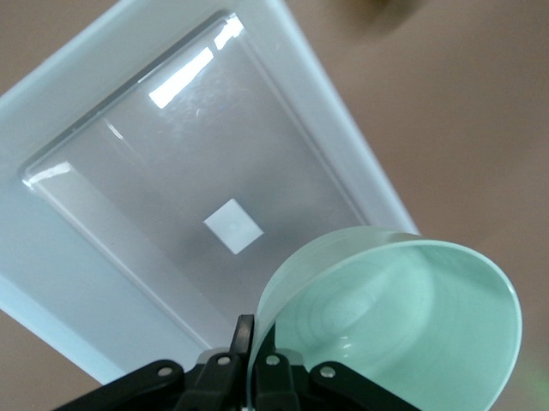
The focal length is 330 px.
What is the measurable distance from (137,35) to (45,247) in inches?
7.04

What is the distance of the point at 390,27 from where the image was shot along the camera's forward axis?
0.27 metres

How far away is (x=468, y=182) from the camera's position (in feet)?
1.07

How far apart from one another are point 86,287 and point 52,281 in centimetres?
2.8

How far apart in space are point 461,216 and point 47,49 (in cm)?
39.3

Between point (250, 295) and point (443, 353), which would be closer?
point (443, 353)

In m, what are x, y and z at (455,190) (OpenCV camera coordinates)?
(0.177, -0.019, 0.329)

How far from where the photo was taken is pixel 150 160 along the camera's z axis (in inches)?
11.09

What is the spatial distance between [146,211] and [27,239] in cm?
8.9

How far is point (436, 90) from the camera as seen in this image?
0.965 ft

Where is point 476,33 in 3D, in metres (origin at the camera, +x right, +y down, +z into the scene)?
(0.171, -0.151, 0.283)

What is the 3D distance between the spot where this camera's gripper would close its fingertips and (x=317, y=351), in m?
0.05

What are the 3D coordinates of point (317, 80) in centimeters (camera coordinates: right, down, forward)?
(3.4, -10.7, 27.6)

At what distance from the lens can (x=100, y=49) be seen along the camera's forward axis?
0.711 ft

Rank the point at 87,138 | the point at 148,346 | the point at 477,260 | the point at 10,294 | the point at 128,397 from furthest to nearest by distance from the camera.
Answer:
1. the point at 148,346
2. the point at 87,138
3. the point at 10,294
4. the point at 477,260
5. the point at 128,397

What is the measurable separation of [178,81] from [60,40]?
8.8 cm

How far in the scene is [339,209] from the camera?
0.32 m

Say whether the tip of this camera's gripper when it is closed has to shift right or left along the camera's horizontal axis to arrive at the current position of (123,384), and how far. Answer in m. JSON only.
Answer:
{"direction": "left", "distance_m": 0.037}

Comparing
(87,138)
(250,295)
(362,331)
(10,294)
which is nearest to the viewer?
(362,331)

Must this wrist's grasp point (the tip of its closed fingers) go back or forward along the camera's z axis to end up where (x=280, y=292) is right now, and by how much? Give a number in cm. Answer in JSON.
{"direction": "back", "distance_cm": 2.1}

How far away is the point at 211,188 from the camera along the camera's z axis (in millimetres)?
296

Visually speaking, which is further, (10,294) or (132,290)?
(132,290)

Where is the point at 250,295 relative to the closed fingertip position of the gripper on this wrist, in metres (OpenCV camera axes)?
(-0.017, 0.025, 0.172)

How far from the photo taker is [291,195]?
30.7cm

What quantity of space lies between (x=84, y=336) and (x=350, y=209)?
0.25 m

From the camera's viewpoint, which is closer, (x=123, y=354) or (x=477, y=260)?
(x=477, y=260)

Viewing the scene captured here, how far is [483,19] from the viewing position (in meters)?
0.28
